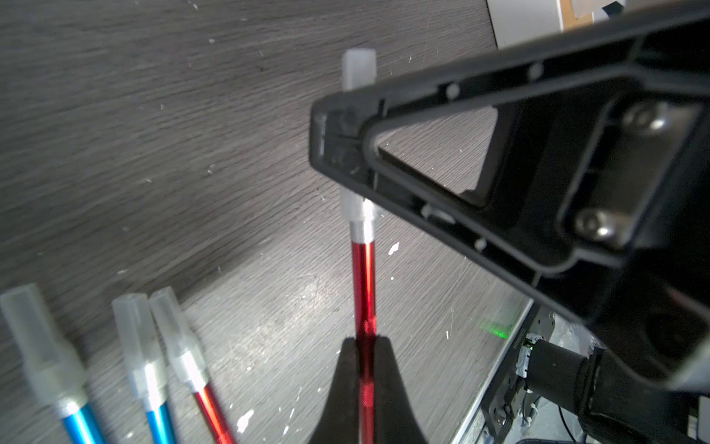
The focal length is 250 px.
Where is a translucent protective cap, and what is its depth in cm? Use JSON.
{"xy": [186, 356], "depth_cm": 11.3}
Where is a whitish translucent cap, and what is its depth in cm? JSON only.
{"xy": [144, 361], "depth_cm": 10.4}
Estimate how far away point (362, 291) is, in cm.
7.6
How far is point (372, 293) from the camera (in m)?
0.077
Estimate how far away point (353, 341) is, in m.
0.089
